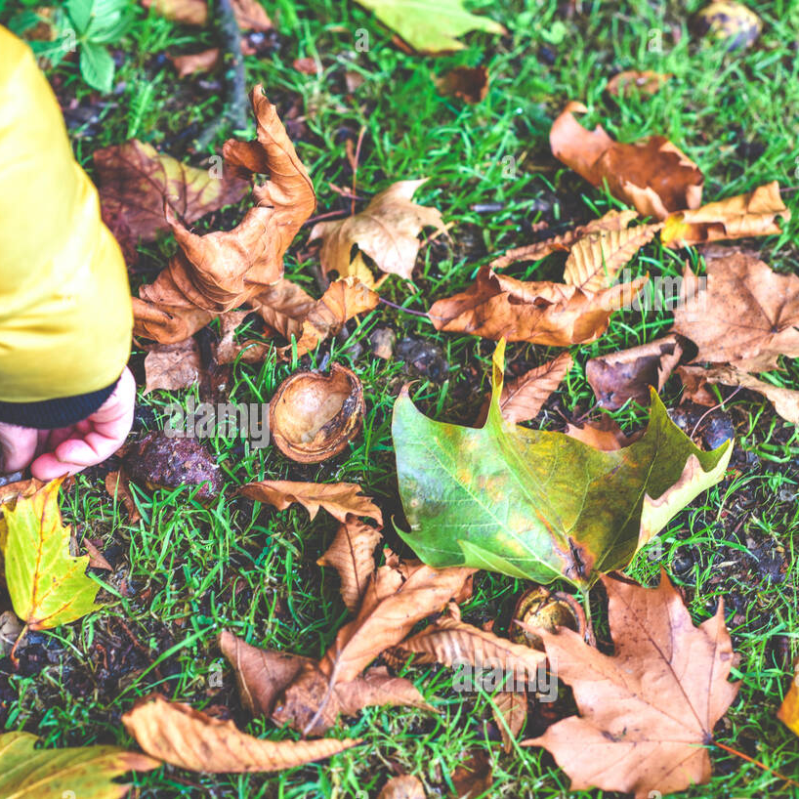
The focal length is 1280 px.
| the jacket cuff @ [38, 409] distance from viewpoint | 60 centimetres. |
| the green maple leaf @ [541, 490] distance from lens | 64 centimetres. |
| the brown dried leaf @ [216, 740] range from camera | 60 centimetres. |
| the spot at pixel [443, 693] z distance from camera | 64 centimetres. |
